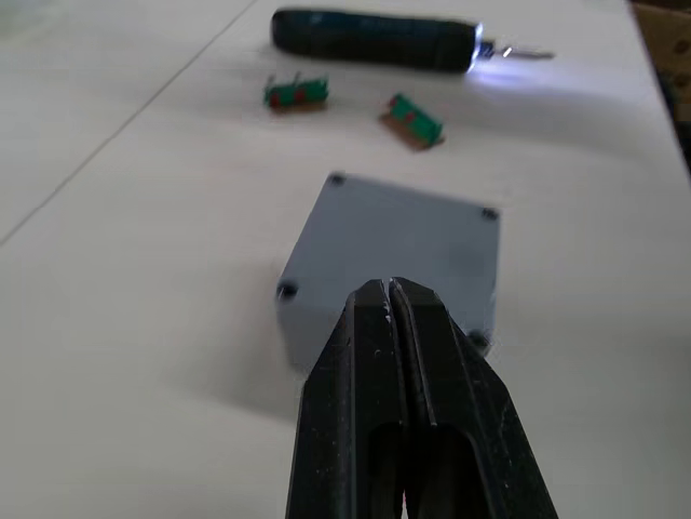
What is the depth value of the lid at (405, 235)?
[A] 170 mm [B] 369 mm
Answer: [A] 170 mm
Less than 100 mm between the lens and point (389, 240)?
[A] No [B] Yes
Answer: [A] No
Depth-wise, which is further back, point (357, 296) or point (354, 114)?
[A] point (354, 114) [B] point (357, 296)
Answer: [A] point (354, 114)
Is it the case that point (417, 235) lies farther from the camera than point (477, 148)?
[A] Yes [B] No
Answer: [B] No
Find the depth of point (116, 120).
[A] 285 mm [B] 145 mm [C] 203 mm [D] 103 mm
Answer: [A] 285 mm
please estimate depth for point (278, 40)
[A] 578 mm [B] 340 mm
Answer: [B] 340 mm
